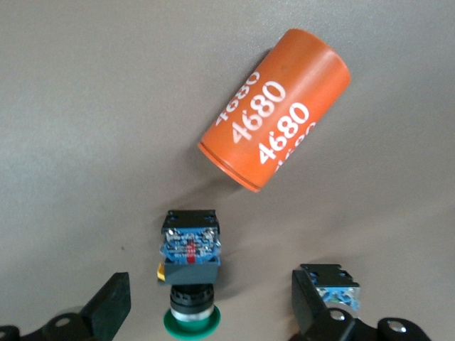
left or right from the fingertips to the orange cylinder @ (301, 78) = right
Wrist image vertical direction from the tool axis for the orange cylinder @ (301, 78) = up
